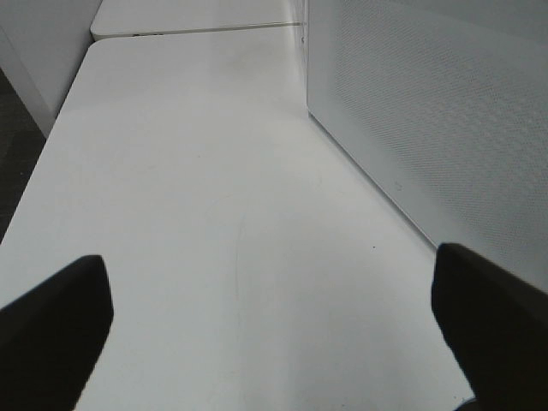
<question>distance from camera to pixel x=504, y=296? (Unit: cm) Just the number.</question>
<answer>9.0</answer>
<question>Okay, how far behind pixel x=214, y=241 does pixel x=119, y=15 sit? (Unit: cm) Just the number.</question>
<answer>31.2</answer>
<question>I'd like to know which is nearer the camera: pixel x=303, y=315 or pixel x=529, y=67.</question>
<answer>pixel x=529, y=67</answer>
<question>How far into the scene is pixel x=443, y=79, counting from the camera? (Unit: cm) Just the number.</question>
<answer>30.2</answer>
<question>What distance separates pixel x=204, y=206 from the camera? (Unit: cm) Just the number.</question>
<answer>44.6</answer>
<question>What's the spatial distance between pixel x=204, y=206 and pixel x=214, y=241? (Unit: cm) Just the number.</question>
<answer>4.7</answer>
